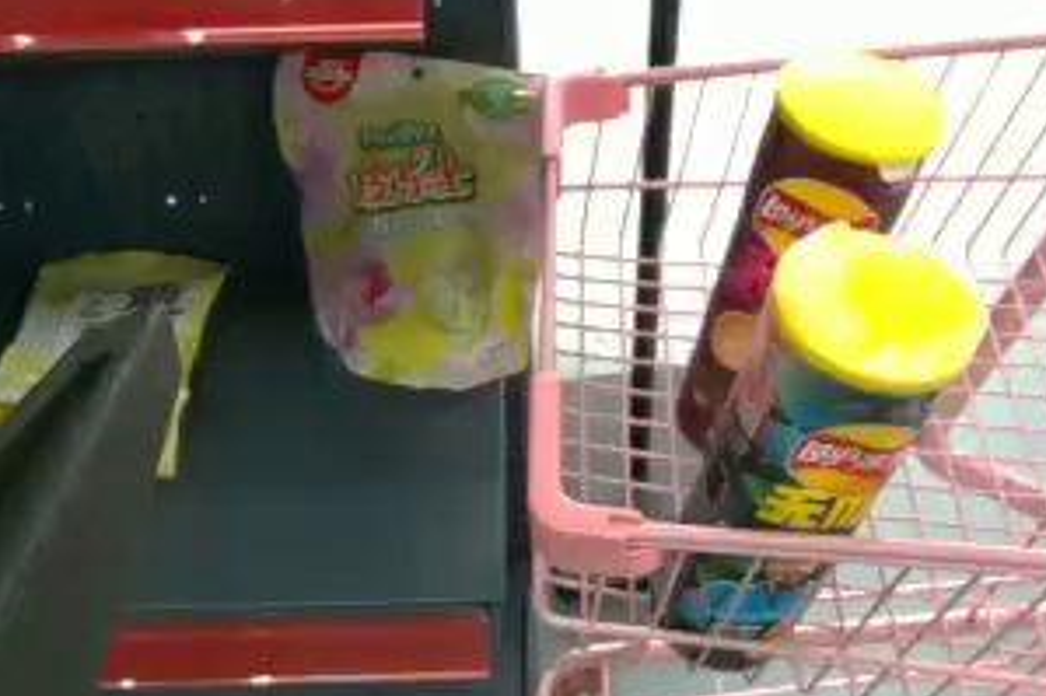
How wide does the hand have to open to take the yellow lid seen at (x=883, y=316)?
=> approx. 66 millimeters
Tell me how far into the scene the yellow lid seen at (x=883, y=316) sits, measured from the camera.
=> approx. 364 millimeters
